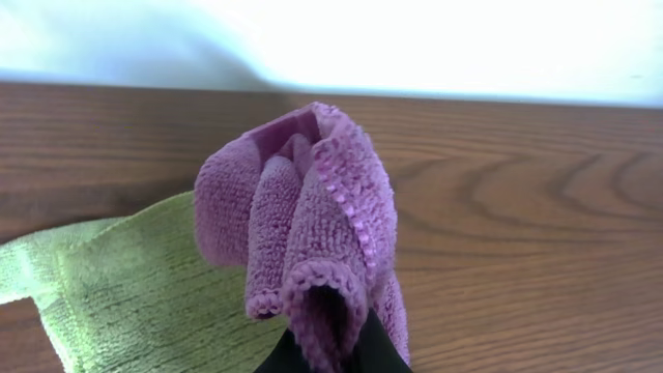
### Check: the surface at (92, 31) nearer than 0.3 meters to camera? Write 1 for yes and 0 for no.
1

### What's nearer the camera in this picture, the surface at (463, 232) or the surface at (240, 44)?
The closer one is the surface at (240, 44).

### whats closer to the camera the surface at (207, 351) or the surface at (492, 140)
The surface at (207, 351) sits closer.

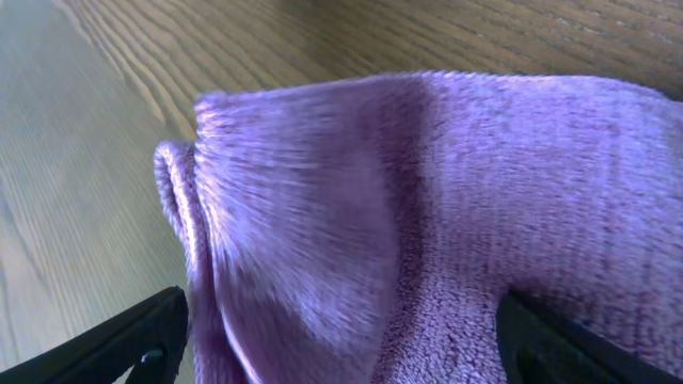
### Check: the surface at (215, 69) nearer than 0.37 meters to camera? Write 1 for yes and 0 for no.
1

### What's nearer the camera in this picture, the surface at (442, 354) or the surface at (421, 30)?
The closer one is the surface at (442, 354).

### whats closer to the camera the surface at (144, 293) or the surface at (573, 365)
The surface at (573, 365) sits closer.

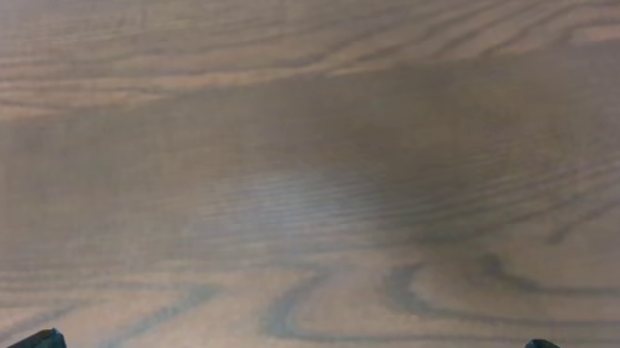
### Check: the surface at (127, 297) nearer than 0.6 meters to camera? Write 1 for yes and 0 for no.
1

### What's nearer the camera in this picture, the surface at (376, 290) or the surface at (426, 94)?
The closer one is the surface at (376, 290).

